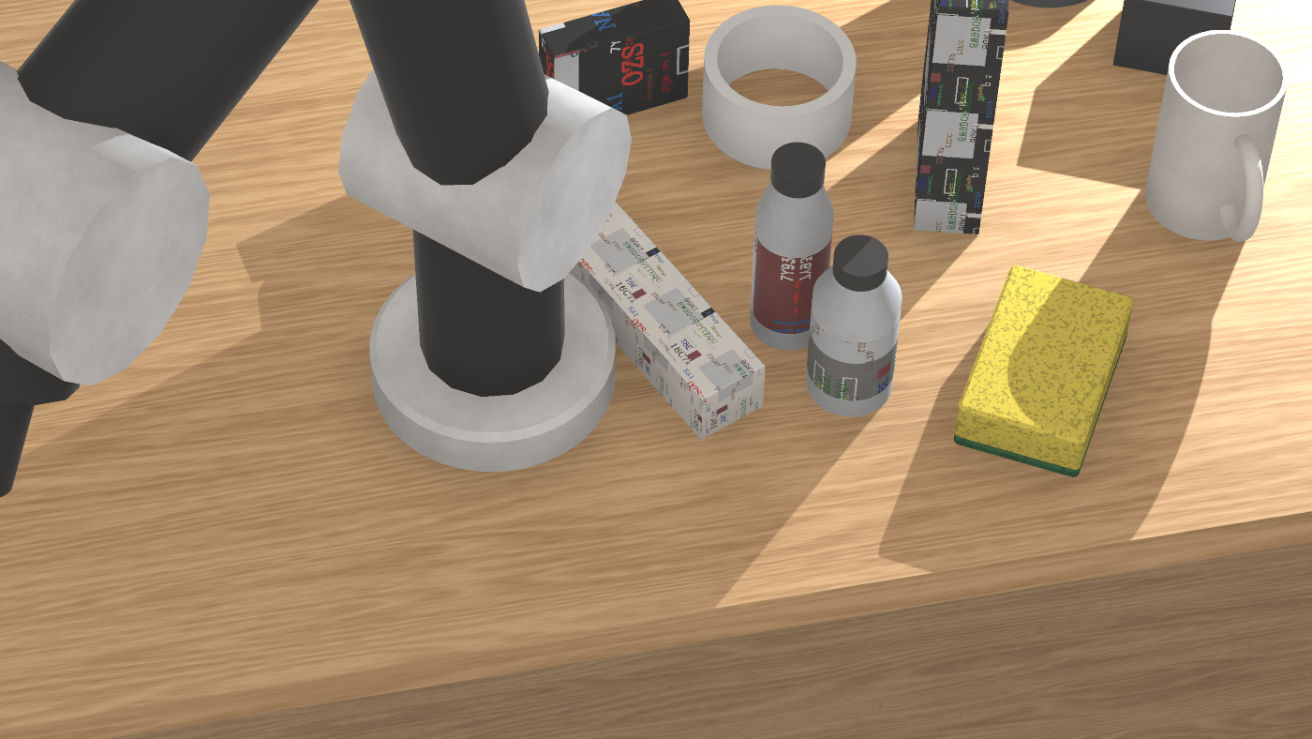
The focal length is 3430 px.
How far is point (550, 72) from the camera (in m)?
2.05
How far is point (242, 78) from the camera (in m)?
1.48
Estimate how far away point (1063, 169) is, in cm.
207.5
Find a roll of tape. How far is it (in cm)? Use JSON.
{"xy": [777, 49], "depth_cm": 210.9}
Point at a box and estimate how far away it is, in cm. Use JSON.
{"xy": [671, 329], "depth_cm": 194.3}
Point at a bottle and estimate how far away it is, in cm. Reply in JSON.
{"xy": [790, 246], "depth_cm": 191.2}
